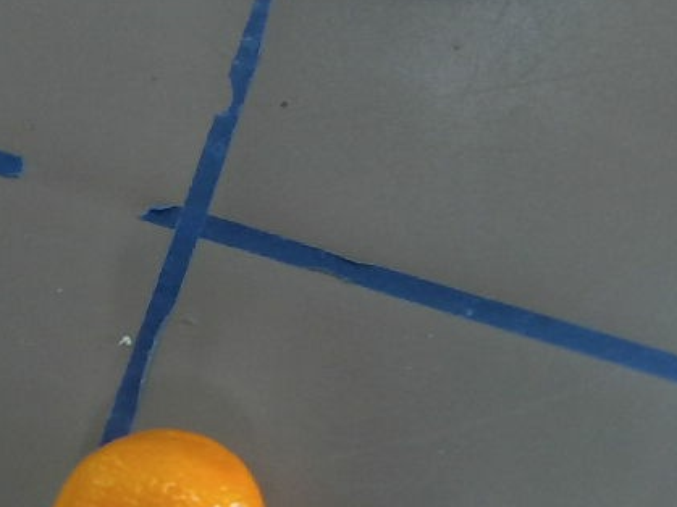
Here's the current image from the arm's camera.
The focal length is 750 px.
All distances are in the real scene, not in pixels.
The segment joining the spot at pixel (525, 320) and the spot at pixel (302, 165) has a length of 10cm.
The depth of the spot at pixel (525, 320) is 29cm.
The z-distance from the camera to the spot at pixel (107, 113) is 30cm.
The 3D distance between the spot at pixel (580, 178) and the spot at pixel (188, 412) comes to 18cm.
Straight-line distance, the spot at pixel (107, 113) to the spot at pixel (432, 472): 19cm.
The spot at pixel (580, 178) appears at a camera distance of 30cm.
